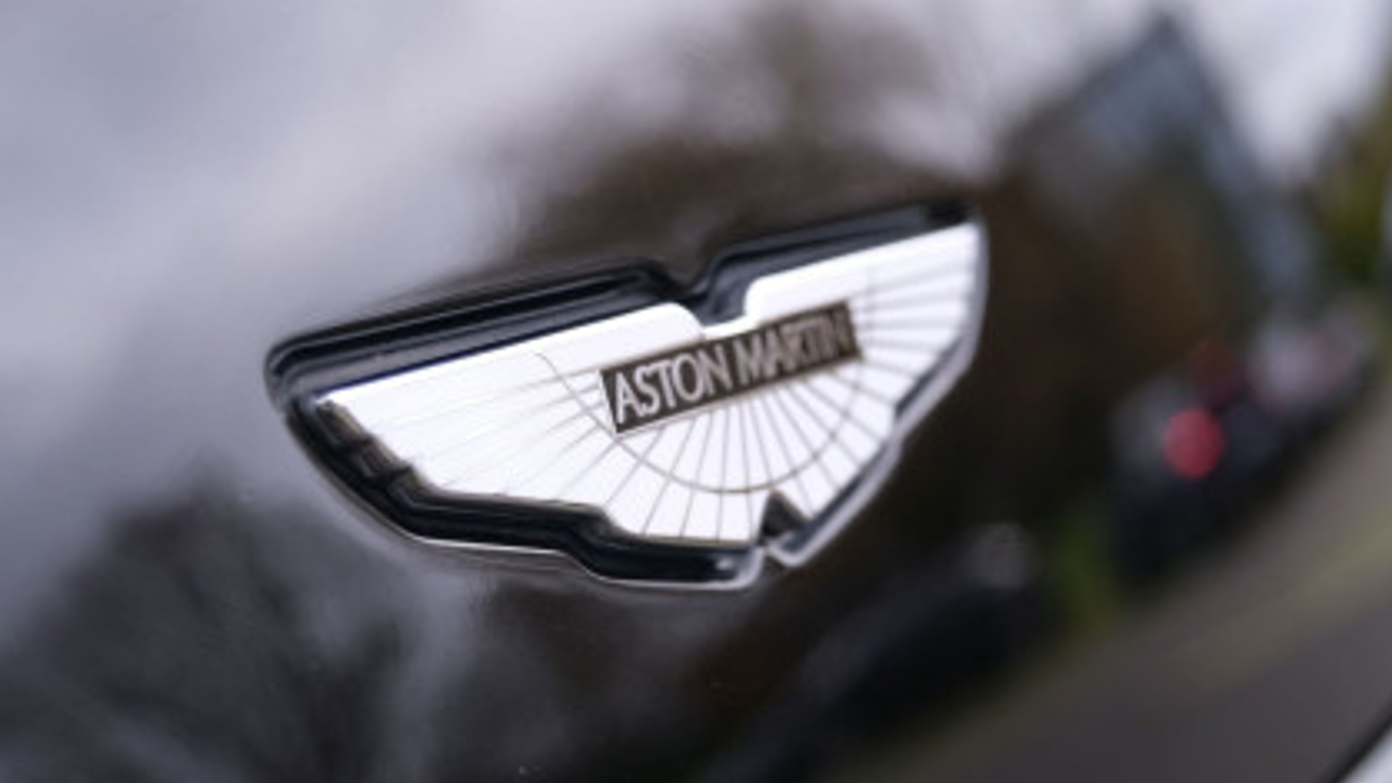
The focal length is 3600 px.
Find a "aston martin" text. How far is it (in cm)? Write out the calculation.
Pixel: (727, 368)
Edges: (611, 404), (854, 328)
Apparent size = √((854 - 611)² + (404 - 328)²) = 255 px
Physical size ≈ 4.0 cm
Depth = focal length · physical size / apparent size = 3600 · 4.0 / 255 = 56.5 cm
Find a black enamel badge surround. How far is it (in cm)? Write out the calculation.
Pixel: (554, 314)
Edges: (301, 434), (974, 348)
Apparent size = √((974 - 301)² + (434 - 348)²) = 678 px
Physical size ≈ 10.0 cm
Depth = focal length · physical size / apparent size = 3600 · 10.0 / 678 = 53.1 cm
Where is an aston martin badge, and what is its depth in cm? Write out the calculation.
Pixel: (651, 398)
Edges: (318, 458), (970, 344)
Apparent size = √((970 - 318)² + (458 - 344)²) = 662 px
Physical size ≈ 10.2 cm
Depth = focal length · physical size / apparent size = 3600 · 10.2 / 662 = 55.5 cm
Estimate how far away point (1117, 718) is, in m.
0.666
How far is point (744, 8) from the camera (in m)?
0.598
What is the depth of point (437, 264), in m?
0.530
